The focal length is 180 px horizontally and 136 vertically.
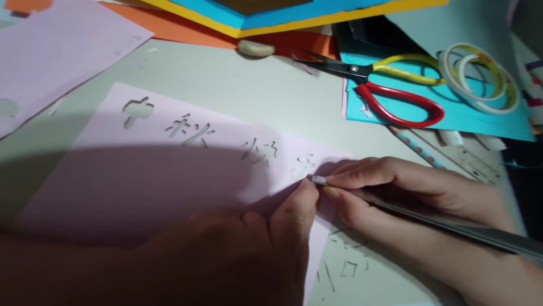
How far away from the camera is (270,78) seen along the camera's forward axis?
0.156 meters

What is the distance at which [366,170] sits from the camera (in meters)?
0.122

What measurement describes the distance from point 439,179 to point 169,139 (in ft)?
0.583

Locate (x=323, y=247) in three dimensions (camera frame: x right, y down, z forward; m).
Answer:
(0.041, 0.098, 0.160)

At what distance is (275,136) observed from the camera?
0.154 metres

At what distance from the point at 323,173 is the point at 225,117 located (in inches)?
4.21

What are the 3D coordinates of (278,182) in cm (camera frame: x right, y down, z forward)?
(0.6, 3.1, 15.5)

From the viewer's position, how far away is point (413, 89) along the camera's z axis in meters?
0.180

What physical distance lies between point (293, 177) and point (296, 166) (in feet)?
0.040

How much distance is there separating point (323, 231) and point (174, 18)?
28.1 centimetres

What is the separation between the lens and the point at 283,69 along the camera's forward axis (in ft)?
0.521

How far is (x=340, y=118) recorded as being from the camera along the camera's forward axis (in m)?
0.171

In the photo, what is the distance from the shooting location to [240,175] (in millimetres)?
147

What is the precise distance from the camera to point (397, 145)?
185 millimetres

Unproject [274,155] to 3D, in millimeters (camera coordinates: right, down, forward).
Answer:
(2, 2, 154)

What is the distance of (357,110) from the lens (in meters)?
0.172

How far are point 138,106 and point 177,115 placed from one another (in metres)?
0.032
